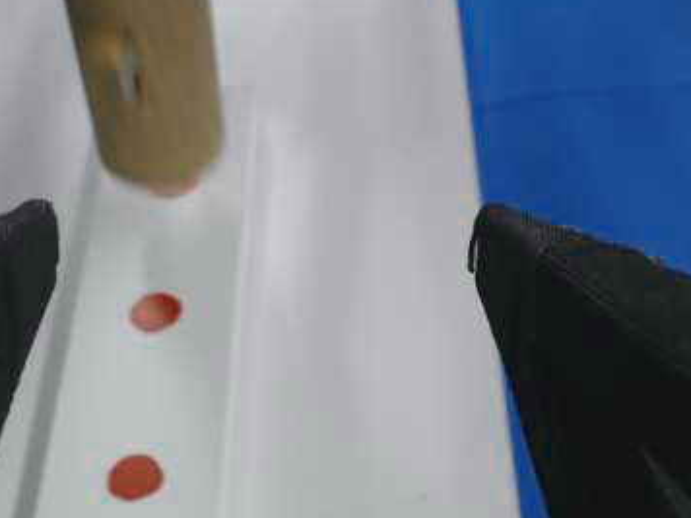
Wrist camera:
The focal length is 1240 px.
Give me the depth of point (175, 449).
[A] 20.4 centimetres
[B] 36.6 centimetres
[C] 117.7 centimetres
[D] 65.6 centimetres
[B]
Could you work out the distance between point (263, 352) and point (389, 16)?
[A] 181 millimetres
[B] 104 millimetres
[A]
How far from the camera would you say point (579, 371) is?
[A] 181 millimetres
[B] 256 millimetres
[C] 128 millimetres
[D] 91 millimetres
[C]
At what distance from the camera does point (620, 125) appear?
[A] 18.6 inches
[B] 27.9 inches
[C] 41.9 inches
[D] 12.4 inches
[A]
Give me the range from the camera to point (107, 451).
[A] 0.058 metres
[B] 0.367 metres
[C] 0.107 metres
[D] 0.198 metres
[B]
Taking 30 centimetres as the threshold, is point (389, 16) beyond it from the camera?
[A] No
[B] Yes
[B]
